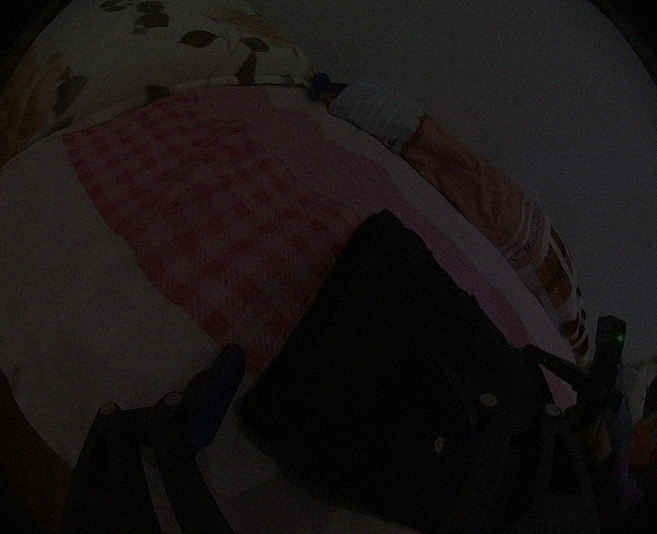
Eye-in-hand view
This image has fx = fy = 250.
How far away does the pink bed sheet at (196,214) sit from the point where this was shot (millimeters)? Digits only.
139

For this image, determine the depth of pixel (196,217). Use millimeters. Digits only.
139

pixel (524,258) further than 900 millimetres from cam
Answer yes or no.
No.

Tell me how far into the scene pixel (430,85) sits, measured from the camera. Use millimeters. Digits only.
409

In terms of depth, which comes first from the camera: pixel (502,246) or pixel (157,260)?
pixel (157,260)

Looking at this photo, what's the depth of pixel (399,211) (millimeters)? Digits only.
284

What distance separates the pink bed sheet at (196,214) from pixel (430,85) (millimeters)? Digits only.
564

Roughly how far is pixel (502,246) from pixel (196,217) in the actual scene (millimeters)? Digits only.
508

